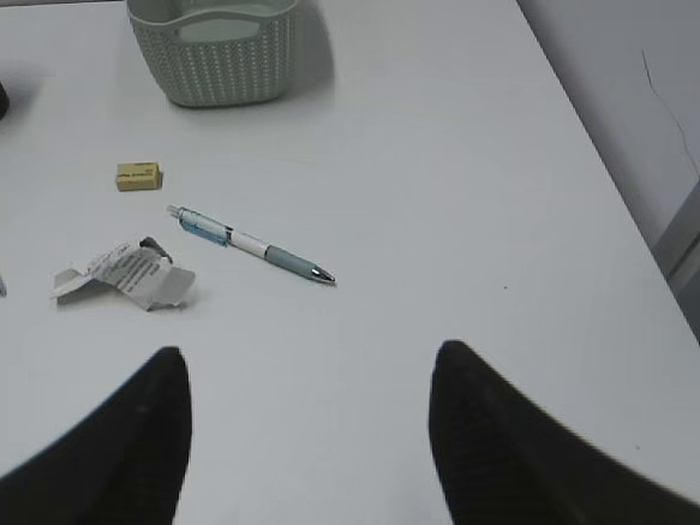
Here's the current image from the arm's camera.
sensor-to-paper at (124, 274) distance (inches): 16
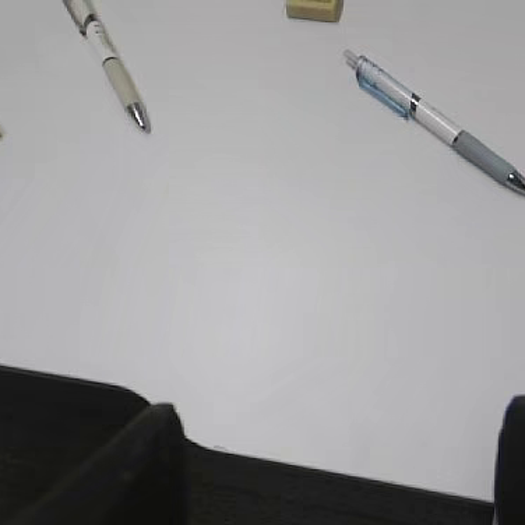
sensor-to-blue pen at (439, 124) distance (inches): 16
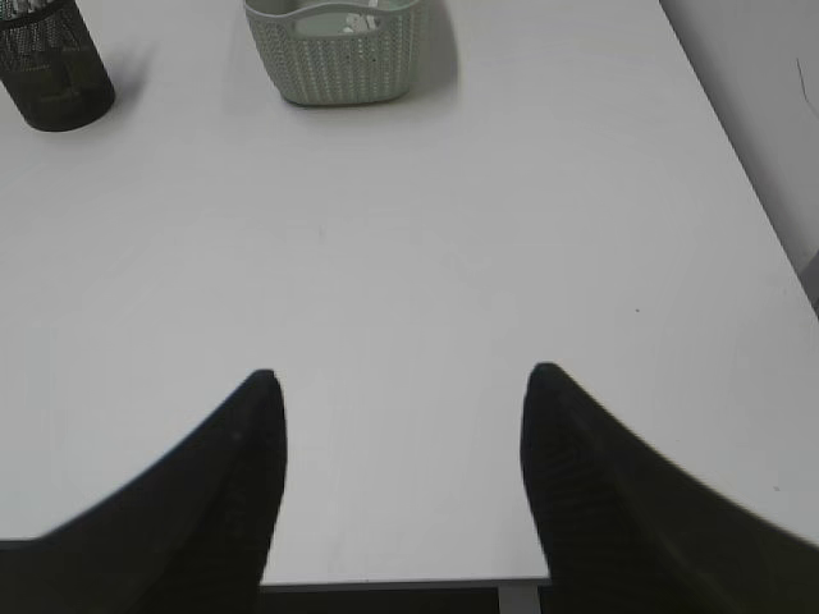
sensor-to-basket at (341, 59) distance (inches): 19
